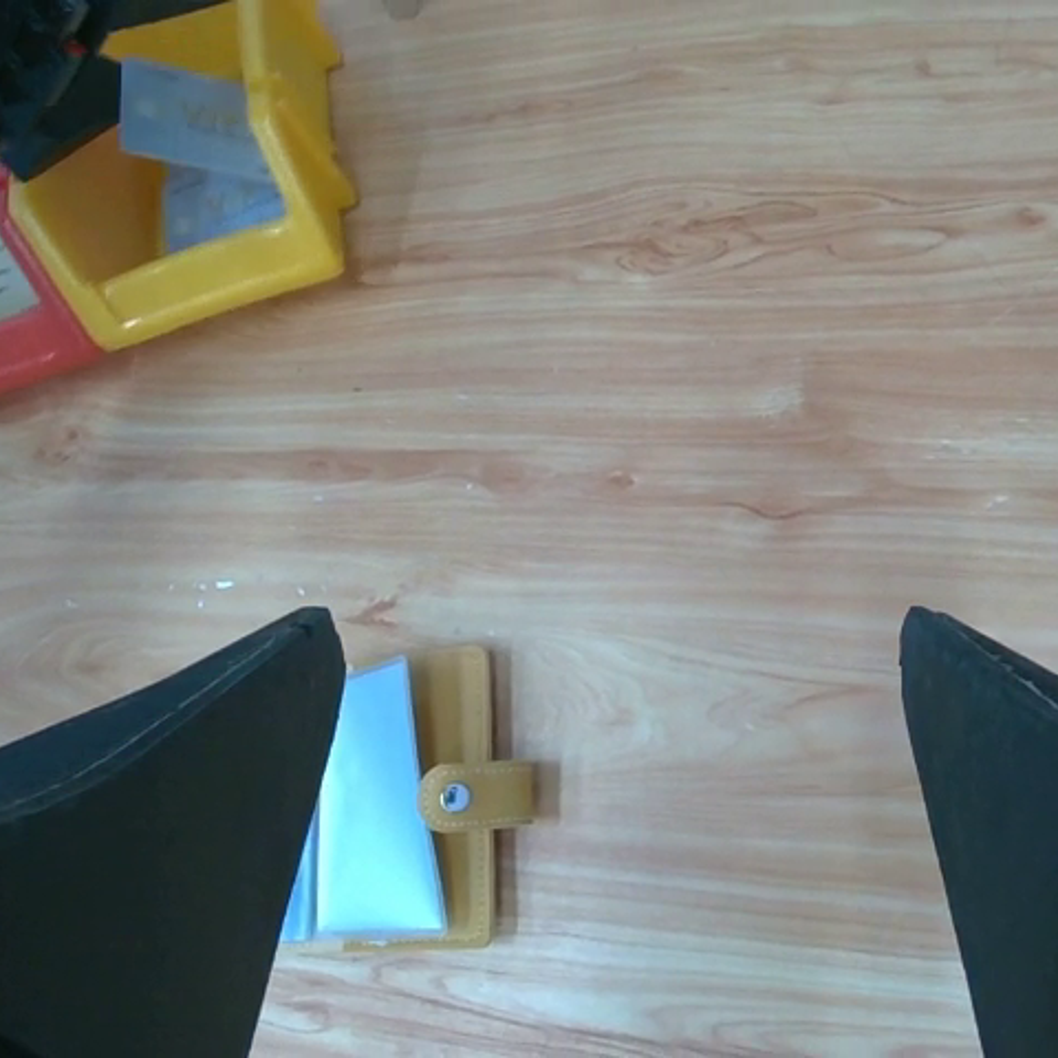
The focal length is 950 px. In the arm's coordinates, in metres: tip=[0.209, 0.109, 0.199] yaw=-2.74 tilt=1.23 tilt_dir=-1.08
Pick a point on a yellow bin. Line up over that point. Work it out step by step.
Yellow bin: at (137, 287)
Going straight down, the gripper lands at: (748, 754)
Gap right in the picture ≈ -0.249 m
Gap up in the picture ≈ 0.200 m
Picture right, in the arm's axes = (cos(yaw), sin(yaw)) = (cos(-2.74), sin(-2.74)) = (-0.920, -0.391)
Picture up, in the arm's axes = (-sin(yaw), cos(yaw)) = (0.391, -0.920)
Move = gap right × picture right + gap up × picture up = -0.249 × (-0.920, -0.391) + 0.200 × (0.391, -0.920) = (0.307, -0.087) m
New position = tip + move = (0.209, 0.109) + (0.307, -0.087) = (0.516, 0.022) m
Length of the move = √(0.307² + (-0.087)²) = 0.319 m
Lined up to begin with (within 0.02 m)? 0.319 ≥ 0.02, so no
